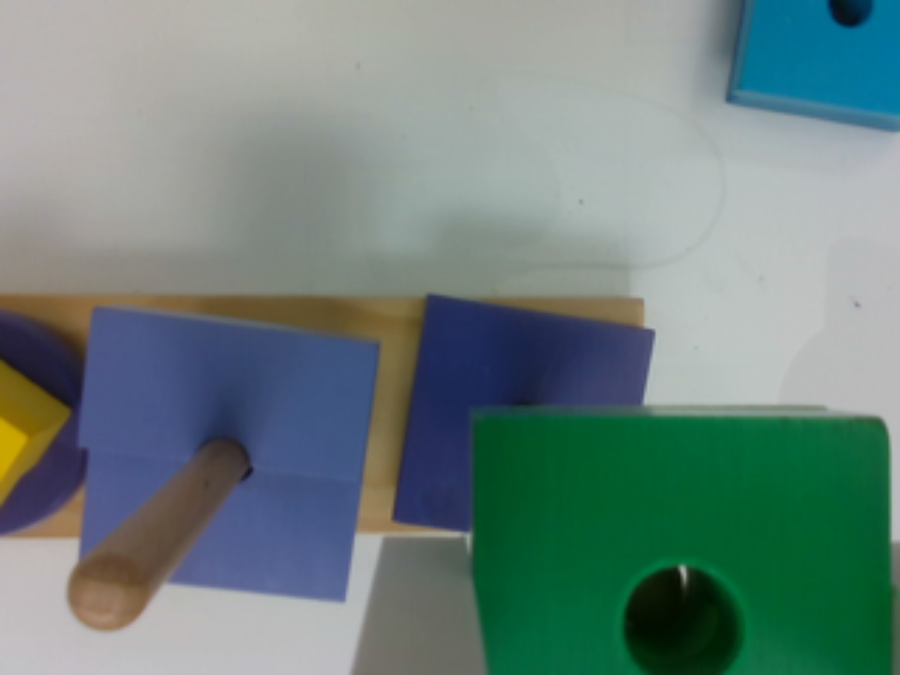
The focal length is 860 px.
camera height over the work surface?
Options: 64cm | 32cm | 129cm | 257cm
32cm
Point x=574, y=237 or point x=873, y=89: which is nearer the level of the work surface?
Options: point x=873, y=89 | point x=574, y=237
point x=574, y=237
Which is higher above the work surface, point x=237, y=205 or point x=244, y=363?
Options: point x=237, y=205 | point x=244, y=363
point x=244, y=363
